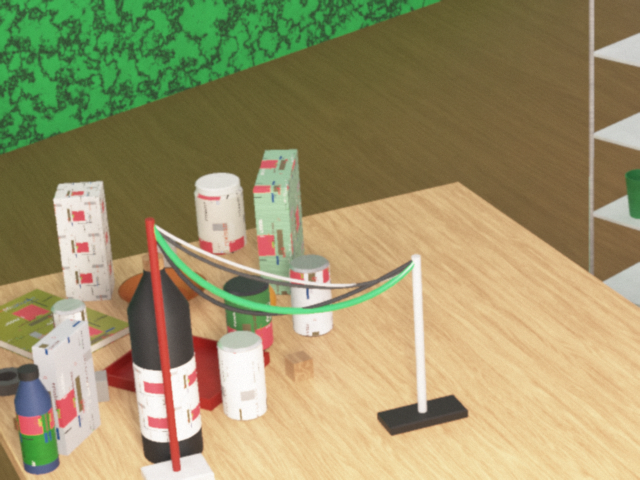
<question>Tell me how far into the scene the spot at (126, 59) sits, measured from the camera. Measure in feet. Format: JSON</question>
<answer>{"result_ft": 19.8}</answer>
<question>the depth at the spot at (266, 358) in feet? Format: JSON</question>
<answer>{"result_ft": 9.1}</answer>
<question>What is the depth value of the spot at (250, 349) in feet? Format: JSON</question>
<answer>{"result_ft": 8.4}</answer>
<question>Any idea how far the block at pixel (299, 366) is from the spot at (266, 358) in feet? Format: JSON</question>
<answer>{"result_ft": 0.3}</answer>
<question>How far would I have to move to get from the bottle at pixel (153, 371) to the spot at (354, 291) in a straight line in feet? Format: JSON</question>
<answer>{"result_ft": 1.0}</answer>
